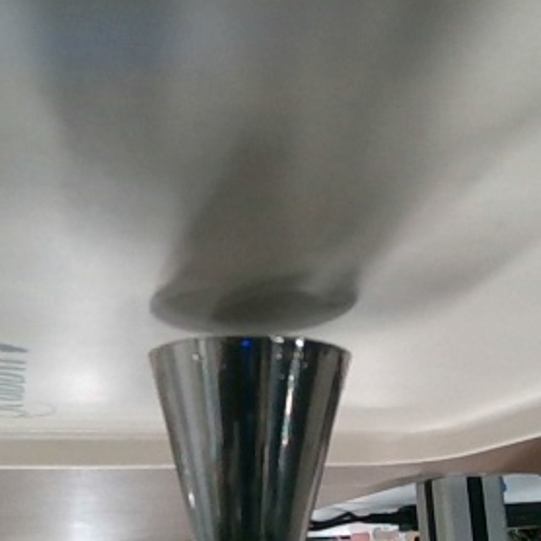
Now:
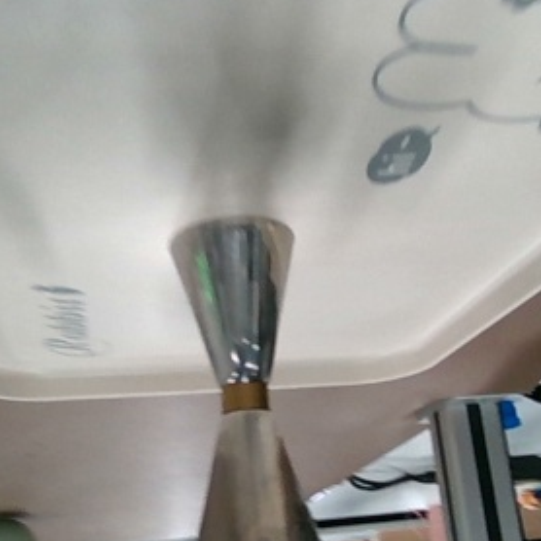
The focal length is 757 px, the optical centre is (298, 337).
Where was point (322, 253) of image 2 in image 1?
[407, 328]
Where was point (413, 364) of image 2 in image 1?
[441, 448]
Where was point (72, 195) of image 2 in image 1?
[41, 215]
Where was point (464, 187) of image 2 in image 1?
out of view
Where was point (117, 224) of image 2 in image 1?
[109, 267]
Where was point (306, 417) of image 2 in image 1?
hidden
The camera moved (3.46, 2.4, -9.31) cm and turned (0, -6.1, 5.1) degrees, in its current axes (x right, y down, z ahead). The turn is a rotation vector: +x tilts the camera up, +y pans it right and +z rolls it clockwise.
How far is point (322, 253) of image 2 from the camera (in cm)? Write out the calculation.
Same point in image 1: (407, 328)
Lens distortion: small
Corrected for the turn = (407, 328) rotated by (0, 6.1, -5.1) degrees = (489, 314)
Disparity in x = 489 - 322 = 167 px
Pixels from centre = 489 - 298 = 191 px
Depth = (focal length · move right - pixels from centre · move ahead) / disparity = (757 · 3.46 - 191 · (-9.31)) / 167 = (2619.22 - (-1778.21)) / 167 = 4397.43 / 167 = 26.3 cm
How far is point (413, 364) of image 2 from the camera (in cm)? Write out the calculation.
Same point in image 1: (441, 448)
Lens distortion: small
Corrected for the turn = (441, 448) rotated by (0, 6.1, -5.1) degrees = (536, 434)
Disparity in x = 536 - 413 = 123 px
Pixels from centre = 536 - 298 = 238 px
Depth = (focal length · move right - pixels from centre · move ahead) / disparity = (757 · 3.46 - 238 · (-9.31)) / 123 = (2619.22 - (-2215.78)) / 123 = 4835 / 123 = 39.3 cm
